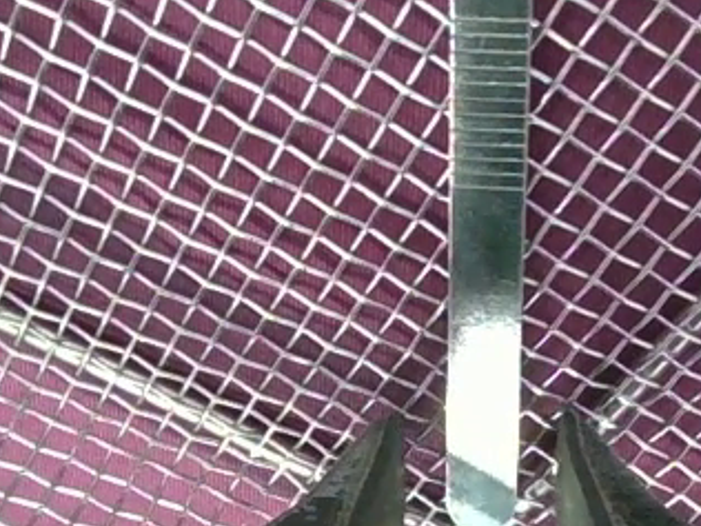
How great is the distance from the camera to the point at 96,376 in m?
0.161

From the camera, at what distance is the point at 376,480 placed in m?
0.112

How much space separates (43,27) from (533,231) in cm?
7.0

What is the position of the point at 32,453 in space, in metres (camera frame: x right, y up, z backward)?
(-0.050, -0.031, -0.160)

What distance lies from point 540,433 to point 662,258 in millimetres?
37

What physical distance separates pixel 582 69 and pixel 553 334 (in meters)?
0.041

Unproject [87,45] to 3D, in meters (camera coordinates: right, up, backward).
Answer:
(-0.033, 0.028, -0.132)

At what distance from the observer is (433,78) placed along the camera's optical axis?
0.125 meters

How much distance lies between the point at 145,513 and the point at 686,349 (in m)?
0.092

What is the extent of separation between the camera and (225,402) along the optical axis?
15.7 cm

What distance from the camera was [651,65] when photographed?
118 mm

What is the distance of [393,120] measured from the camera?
0.128 metres

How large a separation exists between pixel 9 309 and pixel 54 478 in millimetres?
28

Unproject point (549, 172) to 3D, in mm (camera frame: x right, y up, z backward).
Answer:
(27, 12, -127)

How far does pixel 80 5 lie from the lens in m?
0.130

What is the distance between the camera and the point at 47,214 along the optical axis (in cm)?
14.7

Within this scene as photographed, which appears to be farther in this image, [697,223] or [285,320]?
[285,320]

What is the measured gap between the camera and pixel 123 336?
0.511 ft

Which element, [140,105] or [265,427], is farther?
[265,427]

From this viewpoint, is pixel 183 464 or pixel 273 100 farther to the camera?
pixel 183 464

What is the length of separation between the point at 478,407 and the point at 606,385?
20mm
